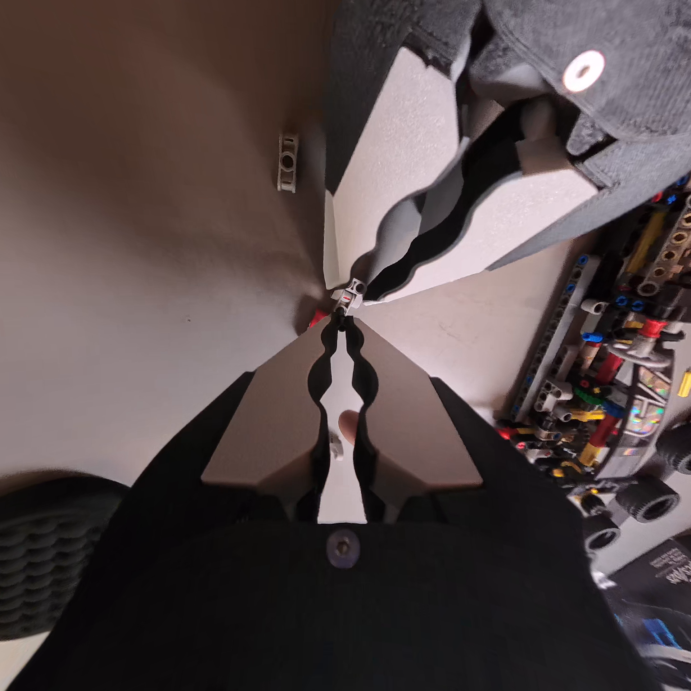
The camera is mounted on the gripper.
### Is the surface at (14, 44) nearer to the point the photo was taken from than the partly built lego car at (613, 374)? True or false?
True.

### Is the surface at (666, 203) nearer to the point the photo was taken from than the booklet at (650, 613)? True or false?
True.

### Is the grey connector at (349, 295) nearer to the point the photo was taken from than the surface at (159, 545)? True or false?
False.

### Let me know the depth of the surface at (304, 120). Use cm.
Around 13 cm.

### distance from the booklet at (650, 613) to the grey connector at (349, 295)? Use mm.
Around 513 mm.

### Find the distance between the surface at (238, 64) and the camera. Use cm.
Around 12 cm.

